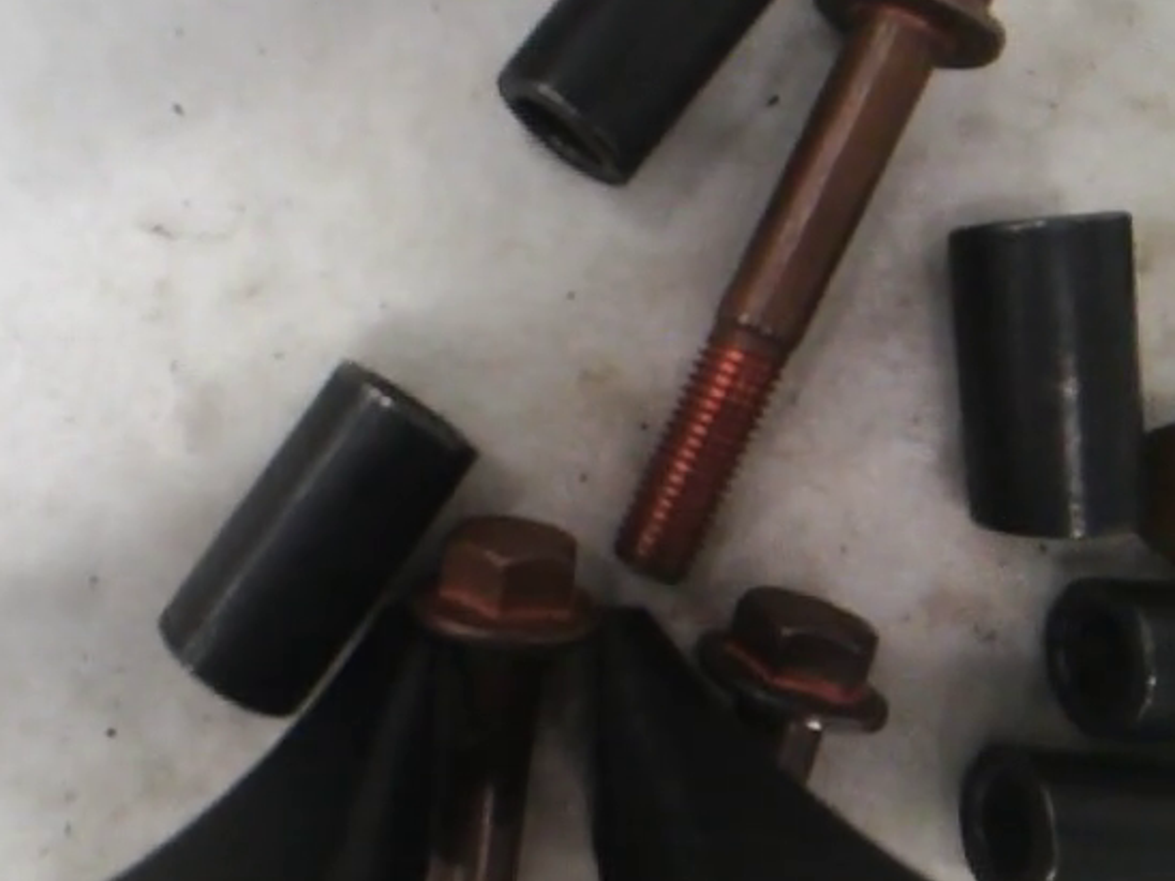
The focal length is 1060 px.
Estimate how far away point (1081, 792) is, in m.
0.11
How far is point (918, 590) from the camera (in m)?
0.12
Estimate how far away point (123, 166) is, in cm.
11.0
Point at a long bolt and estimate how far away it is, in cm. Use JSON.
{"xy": [811, 260], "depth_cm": 10.9}
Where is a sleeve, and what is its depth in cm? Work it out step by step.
Location: (318, 539)
Endpoints: (212, 686), (415, 402)
Span in pixels = sqrt((415 - 212)^2 + (686 - 402)^2) = 349 px
True span: about 3.3 cm
Depth = focal length * true span / span in pixels = 1060 * 3.3 / 349 = 10.0 cm
